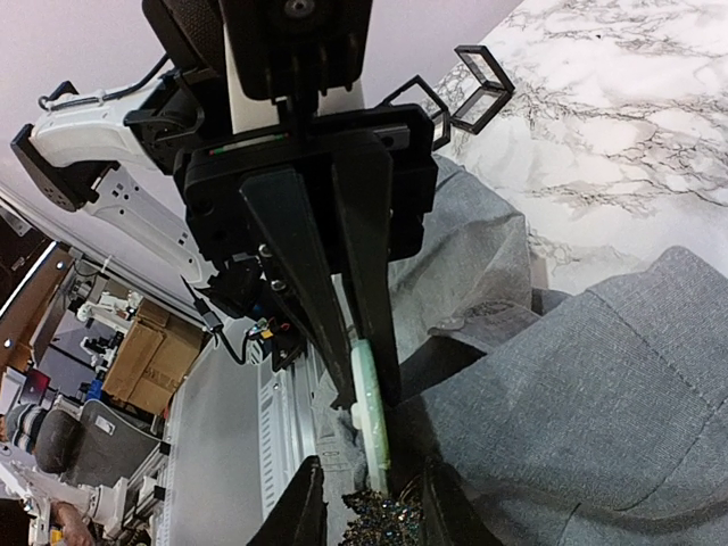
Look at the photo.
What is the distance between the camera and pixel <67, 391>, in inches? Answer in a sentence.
Seen from the camera, pixel <67, 391> lies at a depth of 113.2 inches.
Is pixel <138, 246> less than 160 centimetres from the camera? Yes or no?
yes
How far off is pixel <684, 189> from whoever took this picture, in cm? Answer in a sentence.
Pixel <684, 189> is at a depth of 20.5 centimetres.
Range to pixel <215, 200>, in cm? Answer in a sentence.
The estimated depth of pixel <215, 200> from the camera is 12.8 centimetres.
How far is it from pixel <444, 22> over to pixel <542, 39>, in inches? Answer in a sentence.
The distance separating pixel <444, 22> and pixel <542, 39> is roughly 8.4 inches.
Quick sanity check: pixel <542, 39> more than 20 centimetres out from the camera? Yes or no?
yes
